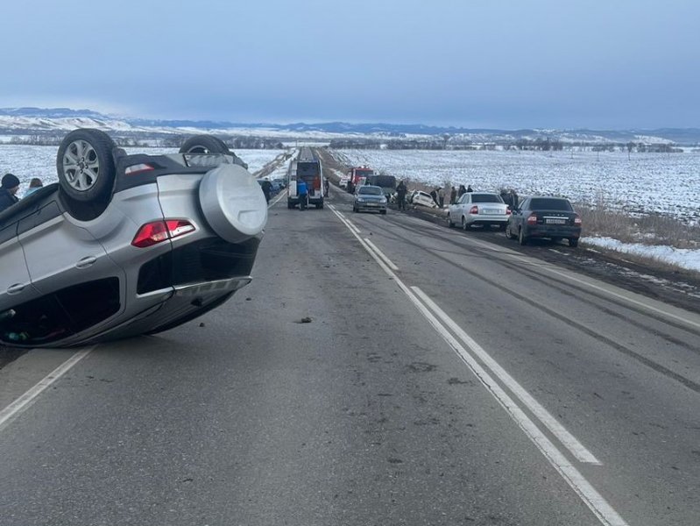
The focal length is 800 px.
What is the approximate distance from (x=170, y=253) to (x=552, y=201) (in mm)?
19076

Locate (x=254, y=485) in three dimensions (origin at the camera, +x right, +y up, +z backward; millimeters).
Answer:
(-586, -1363, -4887)

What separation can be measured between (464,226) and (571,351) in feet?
72.3

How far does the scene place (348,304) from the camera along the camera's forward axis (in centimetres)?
1209

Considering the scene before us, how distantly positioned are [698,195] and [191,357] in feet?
185

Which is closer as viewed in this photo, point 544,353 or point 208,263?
point 208,263

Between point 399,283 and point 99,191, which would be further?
point 399,283

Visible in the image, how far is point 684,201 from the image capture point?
50594mm

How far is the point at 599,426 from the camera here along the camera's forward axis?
20.7 feet

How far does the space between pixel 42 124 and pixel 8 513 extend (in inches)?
2358

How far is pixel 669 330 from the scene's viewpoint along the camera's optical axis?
36.2ft

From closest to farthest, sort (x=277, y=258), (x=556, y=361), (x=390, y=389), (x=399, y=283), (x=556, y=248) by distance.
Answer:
(x=390, y=389), (x=556, y=361), (x=399, y=283), (x=277, y=258), (x=556, y=248)

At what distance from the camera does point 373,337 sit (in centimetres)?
962

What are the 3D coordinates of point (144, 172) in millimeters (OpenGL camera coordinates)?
(-1859, 819, -7191)

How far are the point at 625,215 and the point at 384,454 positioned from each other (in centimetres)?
3006

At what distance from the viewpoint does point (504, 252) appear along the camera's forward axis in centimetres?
2225

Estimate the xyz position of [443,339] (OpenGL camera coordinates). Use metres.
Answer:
(1.13, -0.92, -9.56)

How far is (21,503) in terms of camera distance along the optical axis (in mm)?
4566

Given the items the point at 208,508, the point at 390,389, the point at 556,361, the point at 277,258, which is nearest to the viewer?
the point at 208,508

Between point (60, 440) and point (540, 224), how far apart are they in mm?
20011

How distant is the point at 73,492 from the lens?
4730mm

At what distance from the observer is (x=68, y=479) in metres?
4.93

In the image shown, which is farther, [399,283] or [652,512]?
[399,283]
